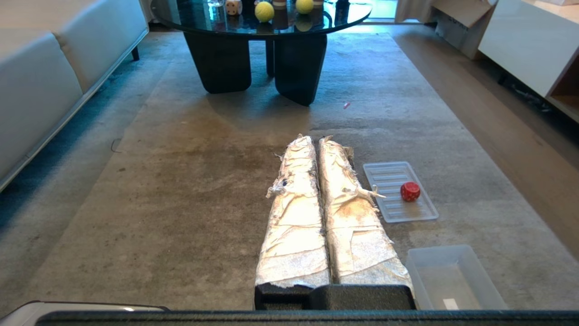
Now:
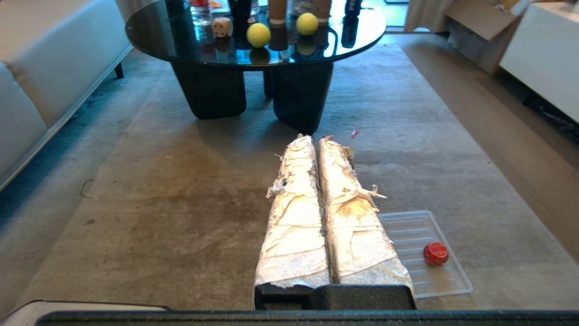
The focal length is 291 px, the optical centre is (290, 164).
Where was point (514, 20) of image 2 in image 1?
[490, 8]
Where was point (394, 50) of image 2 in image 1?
[385, 38]
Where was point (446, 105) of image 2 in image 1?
[429, 83]
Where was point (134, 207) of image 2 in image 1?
[157, 159]
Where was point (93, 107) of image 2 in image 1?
[115, 83]
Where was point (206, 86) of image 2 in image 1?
[216, 62]
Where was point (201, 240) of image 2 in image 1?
[216, 182]
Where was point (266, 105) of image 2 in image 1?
[268, 82]
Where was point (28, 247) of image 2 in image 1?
[72, 187]
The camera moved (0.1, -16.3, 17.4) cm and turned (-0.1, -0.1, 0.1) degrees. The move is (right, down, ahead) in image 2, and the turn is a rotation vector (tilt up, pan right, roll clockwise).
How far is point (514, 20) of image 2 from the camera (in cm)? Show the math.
In image 1: (490, 8)
Lens distortion: small
Corrected for the turn = (490, 8) rotated by (0.1, 0.1, -0.1) degrees = (491, 7)
Shift in x = 491 − 514 = -23 px
Pixels from centre = 491 − 290 = 201 px
Depth = (focal length × move right − pixels from centre × move ahead) ÷ shift = (291 × 0.1 − 201 × 17.4) ÷ (-23) = (29.1 − 3497.4) ÷ (-23) = -3468.3 ÷ (-23) = 150.8 cm
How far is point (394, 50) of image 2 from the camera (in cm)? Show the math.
In image 1: (385, 38)
Lens distortion: small
Corrected for the turn = (385, 38) rotated by (0.1, 0.1, -0.1) degrees = (385, 37)
Shift in y = 37 − 50 = -13 px
Pixels from centre = 37 − 164 = -127 px
Depth = (focal length × move down − pixels from centre × move ahead) ÷ shift = (291 × (-16.3) − (-127) × 17.4) ÷ (-13) = (-4743.3 − (-2209.8)) ÷ (-13) = -2533.5 ÷ (-13) = 194.9 cm
